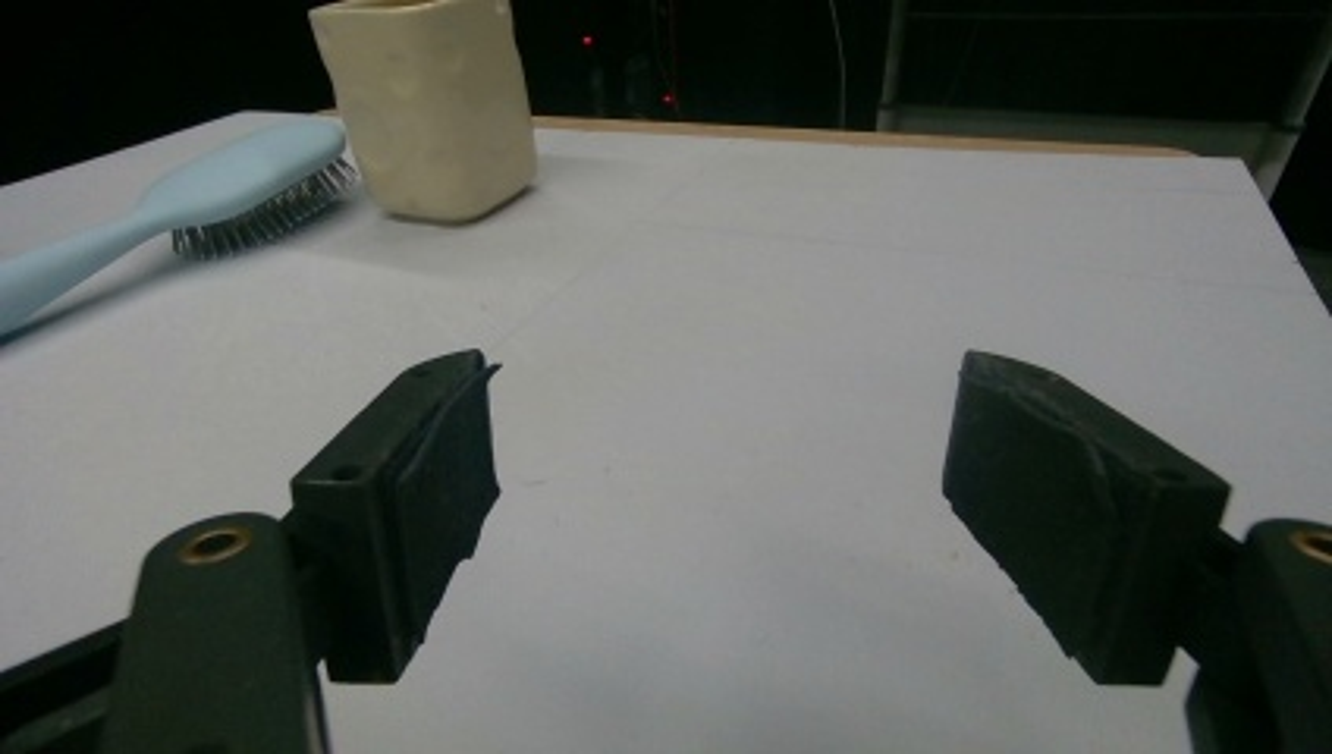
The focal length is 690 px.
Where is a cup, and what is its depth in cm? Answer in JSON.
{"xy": [422, 67], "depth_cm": 32.0}
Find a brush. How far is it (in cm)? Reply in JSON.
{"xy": [237, 196], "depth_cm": 34.8}
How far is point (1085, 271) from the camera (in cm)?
27.9
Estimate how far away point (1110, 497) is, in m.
0.071
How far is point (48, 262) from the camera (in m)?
0.306
